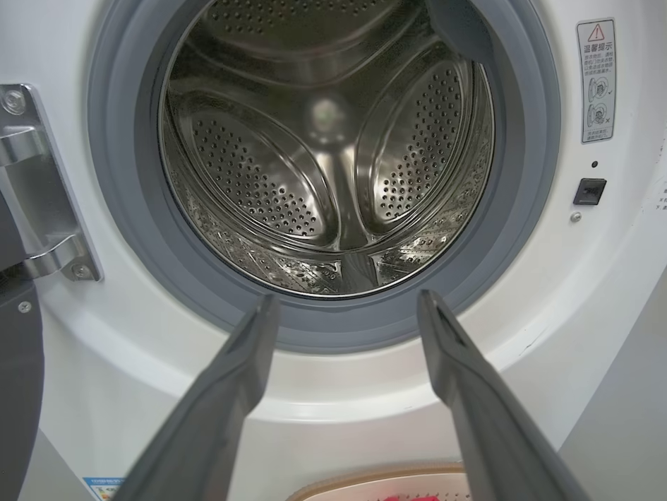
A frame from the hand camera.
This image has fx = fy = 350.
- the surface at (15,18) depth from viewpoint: 17.3 cm
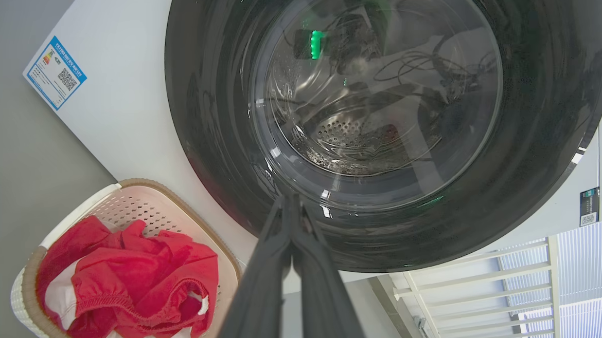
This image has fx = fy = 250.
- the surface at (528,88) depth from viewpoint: 23.6 cm
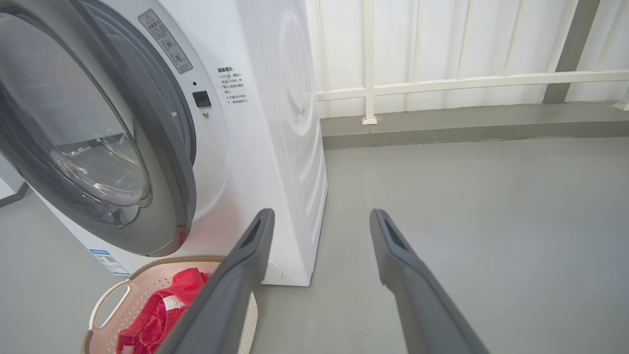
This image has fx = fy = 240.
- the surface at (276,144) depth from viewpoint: 36.4 cm
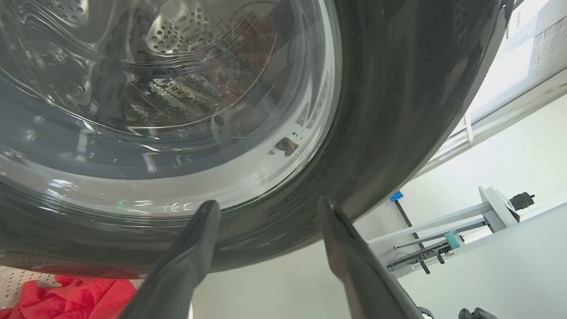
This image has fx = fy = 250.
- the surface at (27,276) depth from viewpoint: 33.2 cm
